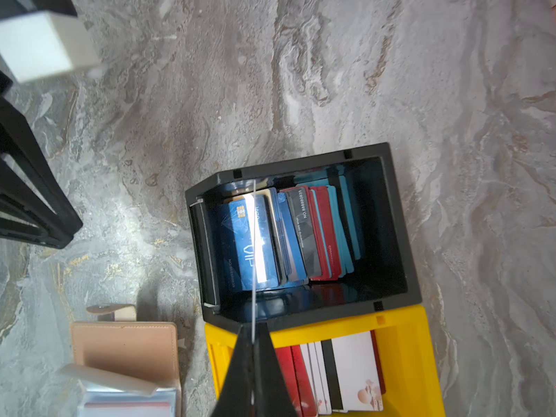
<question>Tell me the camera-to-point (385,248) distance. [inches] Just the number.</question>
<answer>8.5</answer>
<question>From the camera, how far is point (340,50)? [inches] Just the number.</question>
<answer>11.3</answer>
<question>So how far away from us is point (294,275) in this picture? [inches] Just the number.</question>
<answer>9.5</answer>
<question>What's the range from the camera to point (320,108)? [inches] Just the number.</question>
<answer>11.0</answer>
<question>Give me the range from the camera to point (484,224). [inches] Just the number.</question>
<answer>11.4</answer>
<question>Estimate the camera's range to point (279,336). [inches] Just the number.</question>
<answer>7.1</answer>
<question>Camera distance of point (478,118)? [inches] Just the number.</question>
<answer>11.8</answer>
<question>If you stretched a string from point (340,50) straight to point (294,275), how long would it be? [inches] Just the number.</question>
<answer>9.9</answer>
